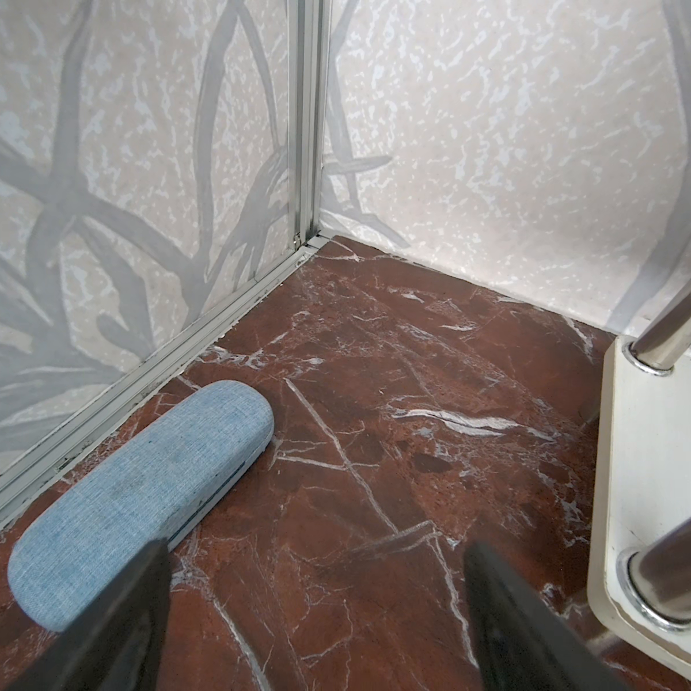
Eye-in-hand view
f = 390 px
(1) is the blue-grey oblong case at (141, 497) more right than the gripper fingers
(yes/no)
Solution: no
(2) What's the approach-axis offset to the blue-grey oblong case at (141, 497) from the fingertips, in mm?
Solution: 94 millimeters
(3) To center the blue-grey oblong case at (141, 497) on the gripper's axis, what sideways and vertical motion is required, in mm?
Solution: left: 96 millimeters and down: 77 millimeters
